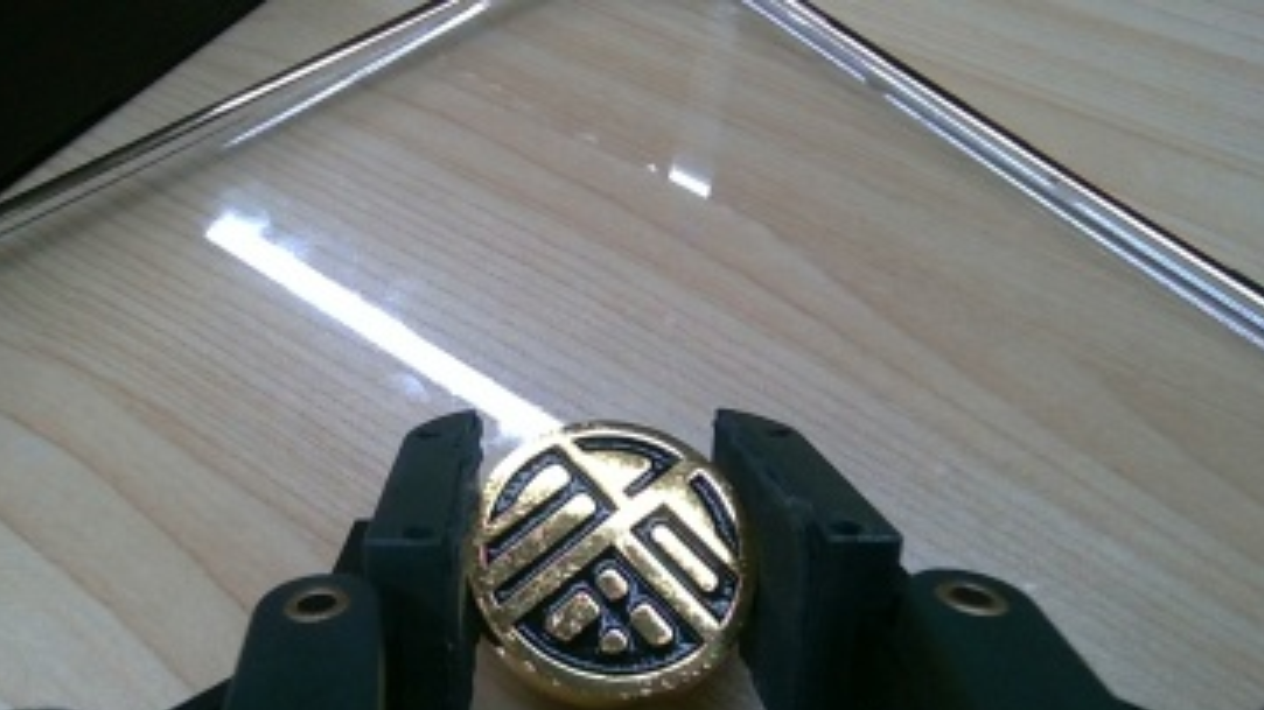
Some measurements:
Question: Quick check: width of the gold disc? Answer in a sentence.
Answer: The width across the gold disc works out to 1in.

